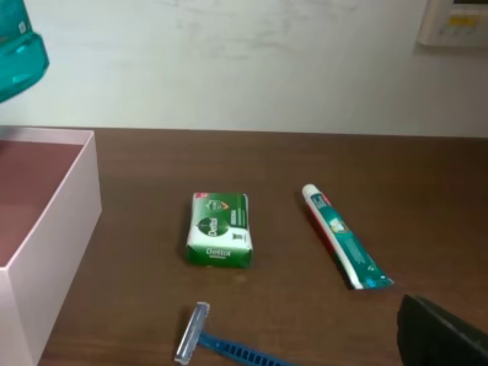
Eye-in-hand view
Q: From the camera, how far is the soap box at pixel x=218, y=240? A rough figure will do.
A: approx. 35cm
Q: How much jaw opening does the soap box at pixel x=218, y=240 require? A rough figure will do.
A: approx. 5cm
